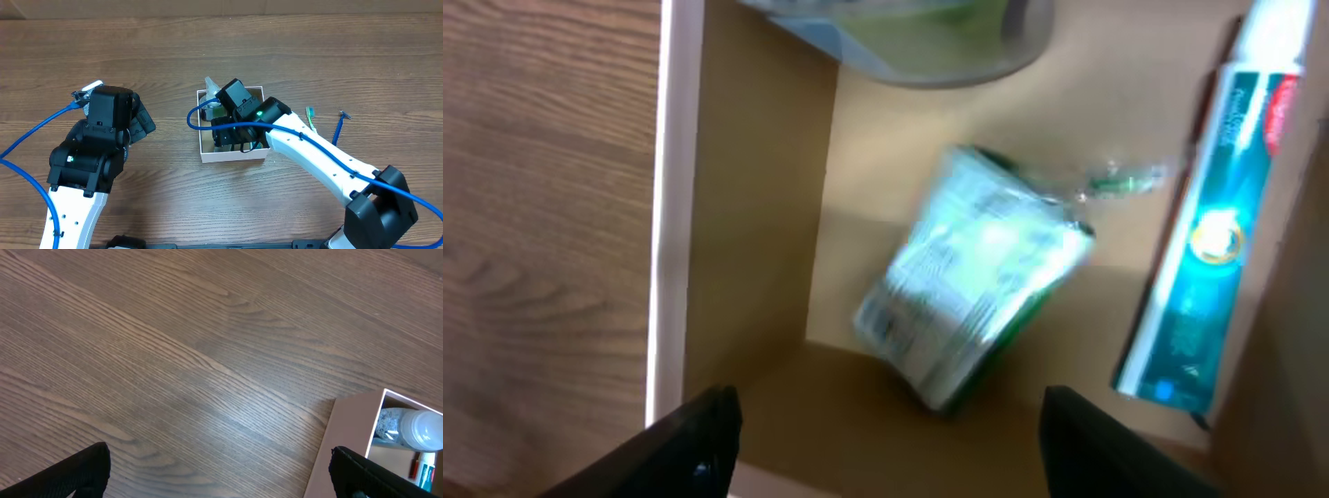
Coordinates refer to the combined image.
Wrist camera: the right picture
[request] Estimate the physical length of the packet at pixel (976, 283) from the picture.
[A] 18.7 cm
[B] 9.0 cm
[reply] B
[request] With the gripper opened to 8 cm, will the packet at pixel (976, 283) fit between the fingers?
[A] Yes
[B] No
[reply] A
[request] How far does the packet at pixel (976, 283) lie from the point of view of this shot?
[A] 35.3 cm
[B] 16.7 cm
[reply] B
